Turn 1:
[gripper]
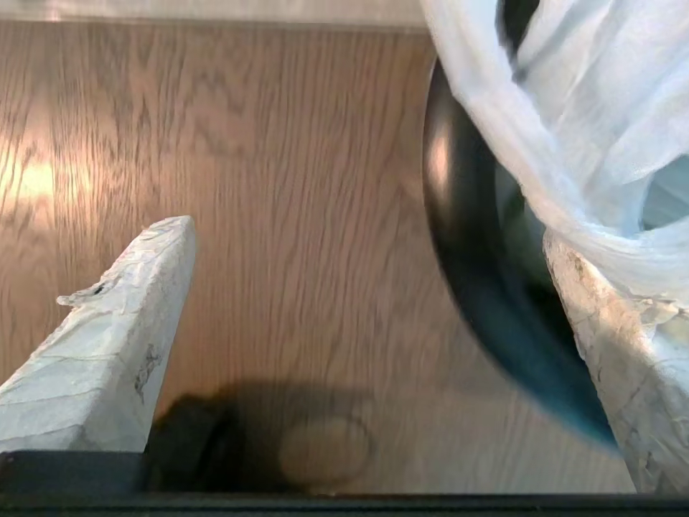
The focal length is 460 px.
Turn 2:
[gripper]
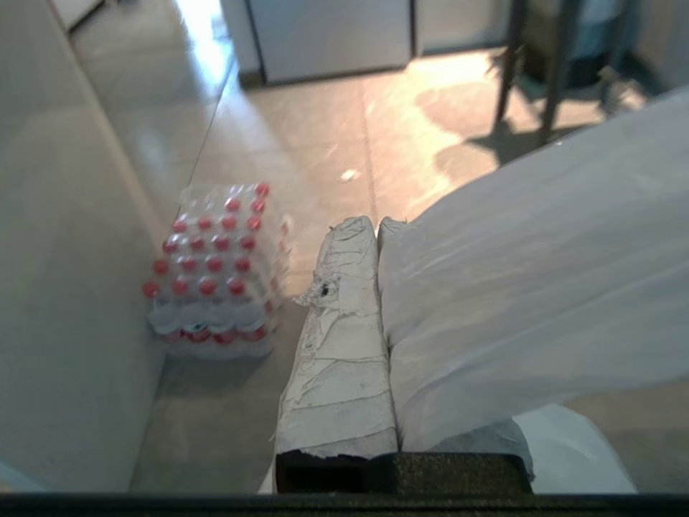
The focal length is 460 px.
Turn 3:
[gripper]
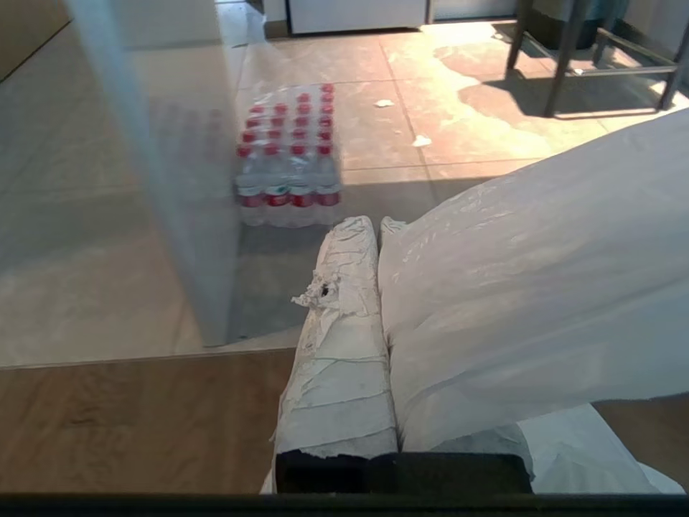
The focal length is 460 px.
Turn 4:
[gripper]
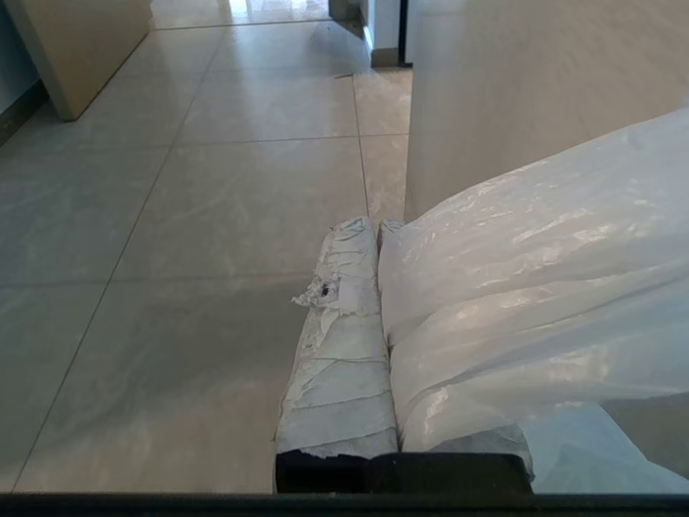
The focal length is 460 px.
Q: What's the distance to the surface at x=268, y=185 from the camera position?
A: 134 cm.
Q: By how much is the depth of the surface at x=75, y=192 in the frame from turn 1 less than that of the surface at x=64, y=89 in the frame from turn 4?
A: 108 cm.
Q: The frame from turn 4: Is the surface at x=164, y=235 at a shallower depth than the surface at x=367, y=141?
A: Yes.
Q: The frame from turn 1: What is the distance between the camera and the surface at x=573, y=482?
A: 50 cm.
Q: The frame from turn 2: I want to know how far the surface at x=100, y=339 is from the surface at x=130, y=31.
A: 293 cm.
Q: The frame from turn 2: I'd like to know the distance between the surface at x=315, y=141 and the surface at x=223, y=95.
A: 68 cm.
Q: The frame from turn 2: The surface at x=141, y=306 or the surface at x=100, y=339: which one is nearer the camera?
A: The surface at x=100, y=339.
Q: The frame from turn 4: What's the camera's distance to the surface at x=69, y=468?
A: 75 cm.
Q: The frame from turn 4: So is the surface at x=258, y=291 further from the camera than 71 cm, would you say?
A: Yes.
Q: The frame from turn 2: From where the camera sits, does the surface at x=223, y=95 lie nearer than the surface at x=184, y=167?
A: No.
